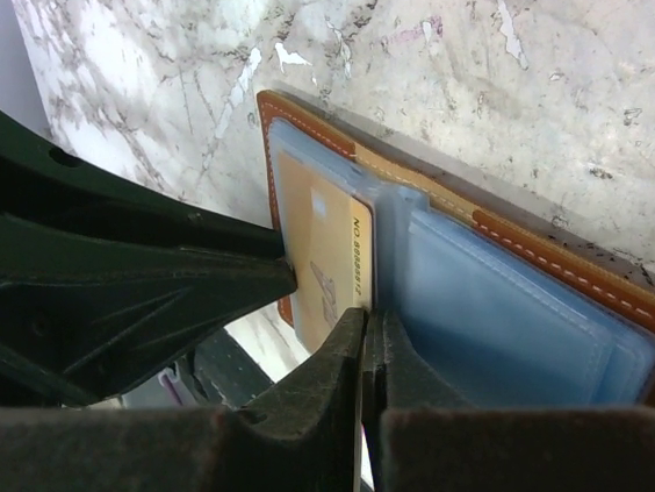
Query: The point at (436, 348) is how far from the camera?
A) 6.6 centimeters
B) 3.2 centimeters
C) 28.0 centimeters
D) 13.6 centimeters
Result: D
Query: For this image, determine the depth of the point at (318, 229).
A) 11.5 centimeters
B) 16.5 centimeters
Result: B
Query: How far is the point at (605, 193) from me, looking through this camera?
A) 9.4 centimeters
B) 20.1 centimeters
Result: A
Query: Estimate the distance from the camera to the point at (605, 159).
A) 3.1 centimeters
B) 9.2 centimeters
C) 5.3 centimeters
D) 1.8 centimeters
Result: B
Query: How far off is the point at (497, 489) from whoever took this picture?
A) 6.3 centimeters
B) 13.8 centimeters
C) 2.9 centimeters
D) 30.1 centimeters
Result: C
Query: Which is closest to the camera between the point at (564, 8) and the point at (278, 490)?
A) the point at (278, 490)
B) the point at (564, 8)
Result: A
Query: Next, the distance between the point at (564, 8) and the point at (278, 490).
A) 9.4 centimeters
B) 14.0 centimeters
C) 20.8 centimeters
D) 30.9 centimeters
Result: A
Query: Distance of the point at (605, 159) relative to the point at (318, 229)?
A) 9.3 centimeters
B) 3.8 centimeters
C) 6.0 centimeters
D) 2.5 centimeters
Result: A
